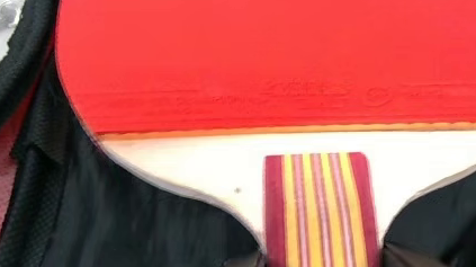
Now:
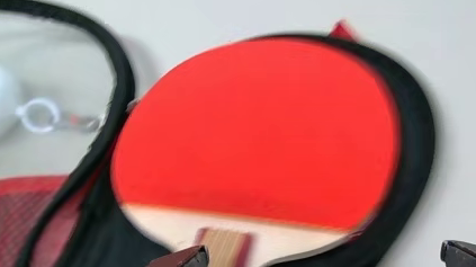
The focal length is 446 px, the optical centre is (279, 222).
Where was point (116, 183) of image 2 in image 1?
[78, 103]
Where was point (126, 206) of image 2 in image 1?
[110, 142]
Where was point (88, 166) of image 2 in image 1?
[15, 76]
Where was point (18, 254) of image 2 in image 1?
out of view
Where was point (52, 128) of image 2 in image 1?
out of view
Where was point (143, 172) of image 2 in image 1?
[122, 78]
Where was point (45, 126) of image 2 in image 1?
out of view
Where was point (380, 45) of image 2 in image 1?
out of view
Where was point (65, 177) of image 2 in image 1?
out of view
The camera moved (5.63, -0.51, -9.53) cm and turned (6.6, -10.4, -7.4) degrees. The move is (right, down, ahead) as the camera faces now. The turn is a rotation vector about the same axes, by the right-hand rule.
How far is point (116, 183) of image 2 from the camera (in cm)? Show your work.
In image 1: (78, 103)
Lens distortion: small
Without the rotation = (78, 103) rotated by (-6.6, 10.4, 7.4) degrees = (185, 144)
Disparity in x = 185 - 116 = 69 px
Pixels from centre = 185 - 279 = -94 px
Depth = (focal length * move right - pixels from centre * move ahead) / disparity = (446 * 5.63 - (-94) * (-9.53)) / 69 = (2510.98 - 895.82) / 69 = 1615.16 / 69 = 23.4 cm
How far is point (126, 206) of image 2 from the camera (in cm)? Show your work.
In image 1: (110, 142)
Lens distortion: small
Without the rotation = (110, 142) rotated by (-6.6, 10.4, 7.4) degrees = (207, 182)
Disparity in x = 207 - 126 = 81 px
Pixels from centre = 207 - 279 = -72 px
Depth = (focal length * move right - pixels from centre * move ahead) / disparity = (446 * 5.63 - (-72) * (-9.53)) / 81 = (2510.98 - 686.16) / 81 = 1824.82 / 81 = 22.5 cm
